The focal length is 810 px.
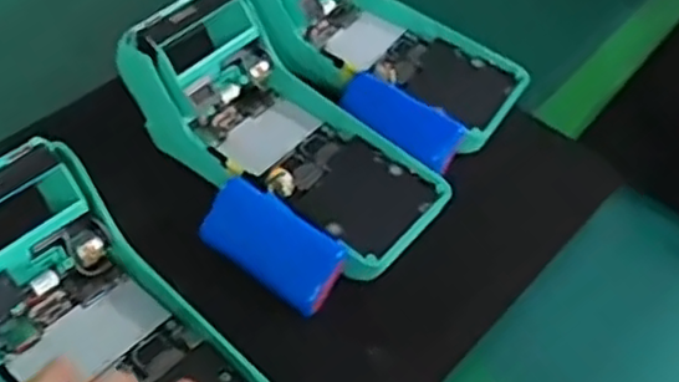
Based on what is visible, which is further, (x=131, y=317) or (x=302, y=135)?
(x=302, y=135)

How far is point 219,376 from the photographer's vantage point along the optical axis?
33.3 cm

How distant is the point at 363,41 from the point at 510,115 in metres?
0.098

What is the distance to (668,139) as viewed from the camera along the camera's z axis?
58.1 cm

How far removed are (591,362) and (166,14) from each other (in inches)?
12.58

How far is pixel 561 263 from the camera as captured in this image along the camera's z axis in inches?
19.77

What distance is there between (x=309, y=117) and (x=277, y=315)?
0.126 m

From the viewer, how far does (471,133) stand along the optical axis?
44.6 centimetres

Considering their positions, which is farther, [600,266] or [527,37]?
[527,37]

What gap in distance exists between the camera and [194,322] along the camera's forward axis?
0.342 meters

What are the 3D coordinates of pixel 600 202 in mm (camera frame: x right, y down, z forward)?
(149, 6, 482)

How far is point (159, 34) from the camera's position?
38.7 centimetres

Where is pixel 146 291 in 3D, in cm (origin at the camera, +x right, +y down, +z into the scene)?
(-8.6, 4.5, 35.5)

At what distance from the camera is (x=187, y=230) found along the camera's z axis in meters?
0.379

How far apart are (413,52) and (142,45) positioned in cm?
17.0

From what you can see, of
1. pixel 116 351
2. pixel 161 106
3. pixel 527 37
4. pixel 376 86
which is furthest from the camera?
pixel 527 37

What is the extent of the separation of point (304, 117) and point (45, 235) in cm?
16.6

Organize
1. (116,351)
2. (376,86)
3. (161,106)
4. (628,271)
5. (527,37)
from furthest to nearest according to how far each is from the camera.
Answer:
1. (527,37)
2. (628,271)
3. (376,86)
4. (161,106)
5. (116,351)

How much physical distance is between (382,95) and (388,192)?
58 millimetres

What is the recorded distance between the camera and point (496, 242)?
45.6 centimetres

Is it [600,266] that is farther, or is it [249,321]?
[600,266]

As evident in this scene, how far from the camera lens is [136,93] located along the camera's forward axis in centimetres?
40.8

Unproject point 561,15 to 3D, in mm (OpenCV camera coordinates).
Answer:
(171, -136, 645)
